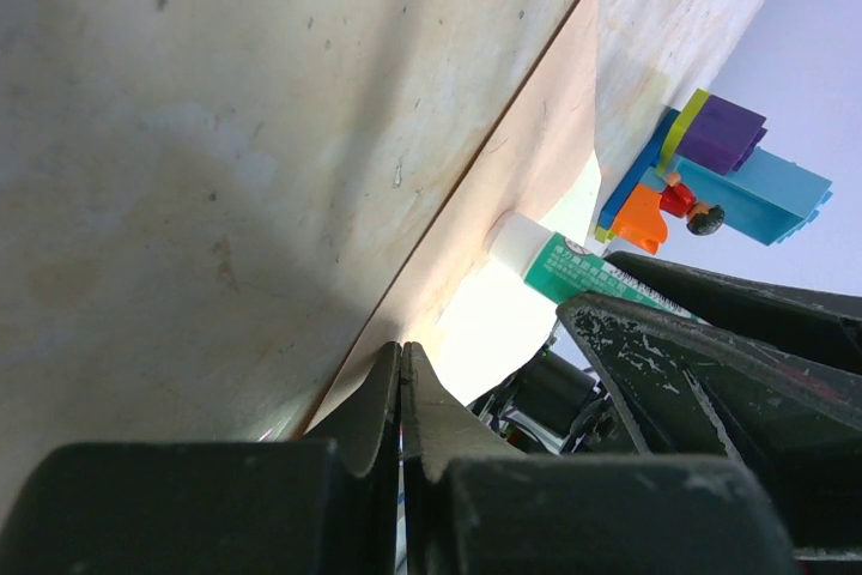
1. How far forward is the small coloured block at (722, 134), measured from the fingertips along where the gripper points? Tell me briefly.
Roughly 22.0 cm.
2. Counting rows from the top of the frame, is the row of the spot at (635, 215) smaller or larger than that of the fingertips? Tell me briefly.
The row number is smaller for the spot at (635, 215).
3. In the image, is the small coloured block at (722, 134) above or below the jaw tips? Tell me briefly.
The small coloured block at (722, 134) appears above the jaw tips in the image.
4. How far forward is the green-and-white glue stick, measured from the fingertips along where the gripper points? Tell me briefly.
Roughly 2.5 cm.
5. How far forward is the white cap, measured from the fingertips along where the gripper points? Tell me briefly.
Roughly 3.5 cm.
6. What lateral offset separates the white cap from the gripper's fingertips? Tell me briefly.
About 3.6 cm right, I think.
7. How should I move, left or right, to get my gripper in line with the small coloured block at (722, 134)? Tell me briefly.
Looks like right.
